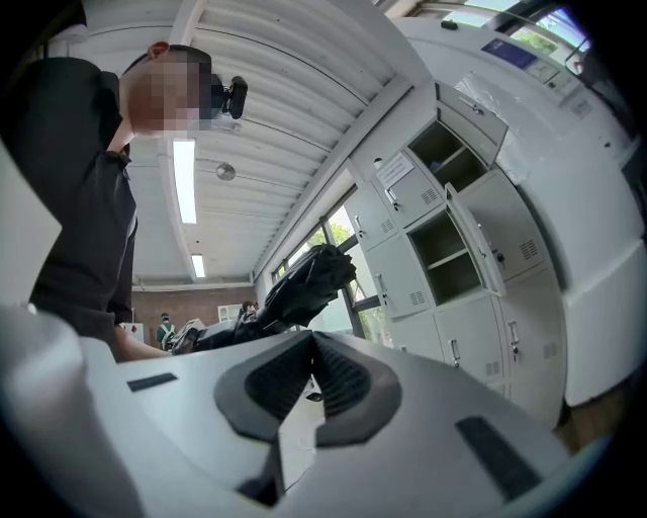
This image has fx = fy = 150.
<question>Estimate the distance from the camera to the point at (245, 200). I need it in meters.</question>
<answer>2.19 metres</answer>
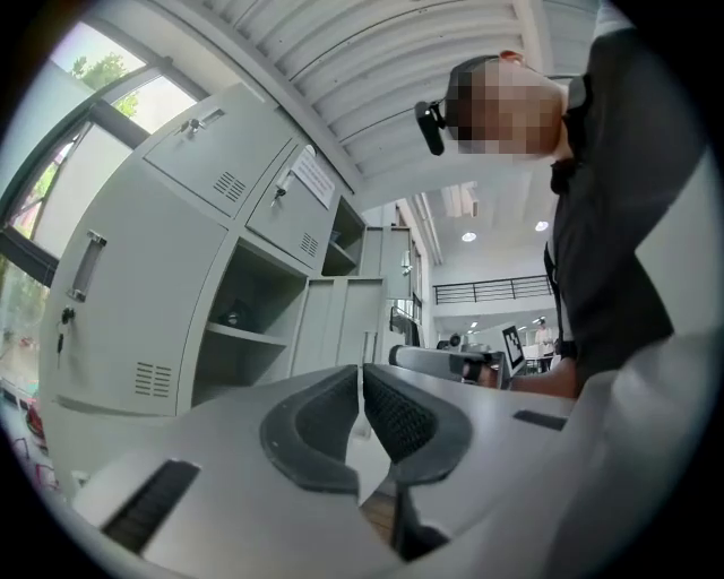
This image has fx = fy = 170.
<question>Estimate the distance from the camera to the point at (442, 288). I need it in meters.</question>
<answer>5.57 metres</answer>
